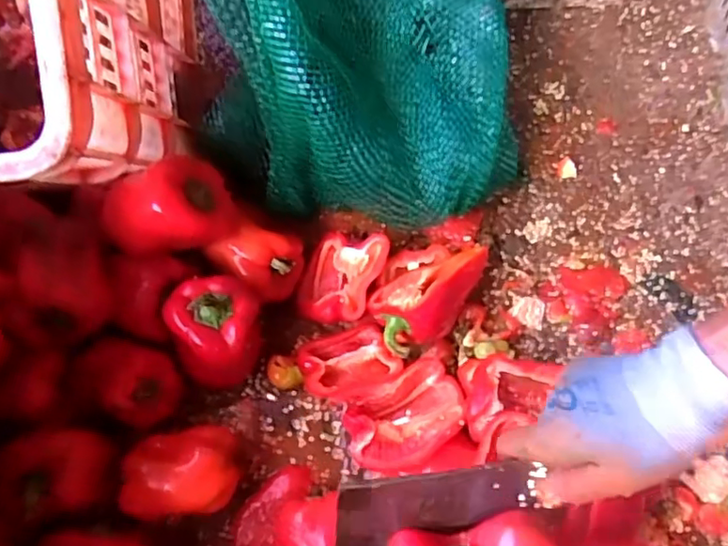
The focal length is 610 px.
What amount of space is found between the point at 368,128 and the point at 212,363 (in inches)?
9.43

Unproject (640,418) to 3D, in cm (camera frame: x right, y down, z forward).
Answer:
(15.3, 8.0, 31.7)

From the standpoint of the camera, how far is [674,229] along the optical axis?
61.7 cm

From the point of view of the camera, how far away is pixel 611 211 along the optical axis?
0.633 meters

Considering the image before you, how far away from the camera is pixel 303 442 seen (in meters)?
0.554

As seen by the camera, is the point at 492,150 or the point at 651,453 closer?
the point at 651,453

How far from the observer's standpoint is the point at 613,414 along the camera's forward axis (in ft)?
1.055

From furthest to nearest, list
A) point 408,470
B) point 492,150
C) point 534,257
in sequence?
1. point 534,257
2. point 492,150
3. point 408,470

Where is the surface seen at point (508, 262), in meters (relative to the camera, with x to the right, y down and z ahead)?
(0.152, -0.010, 0.618)

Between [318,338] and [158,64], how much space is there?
11.24 inches

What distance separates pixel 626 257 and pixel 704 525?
26.7cm

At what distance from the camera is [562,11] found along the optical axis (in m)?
0.727

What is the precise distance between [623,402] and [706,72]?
20.98 inches

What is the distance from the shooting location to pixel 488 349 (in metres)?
0.560

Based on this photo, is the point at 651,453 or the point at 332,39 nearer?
the point at 651,453

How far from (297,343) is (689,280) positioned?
40.3 centimetres

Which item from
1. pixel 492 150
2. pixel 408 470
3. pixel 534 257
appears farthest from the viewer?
pixel 534 257

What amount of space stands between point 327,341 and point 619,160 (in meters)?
0.378

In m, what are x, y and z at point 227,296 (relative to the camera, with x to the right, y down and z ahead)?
(-0.113, 0.021, 0.527)

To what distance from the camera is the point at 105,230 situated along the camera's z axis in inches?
22.87

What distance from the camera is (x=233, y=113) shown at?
61.9 cm

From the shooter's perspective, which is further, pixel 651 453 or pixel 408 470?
pixel 408 470

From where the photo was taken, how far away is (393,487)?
0.340 meters
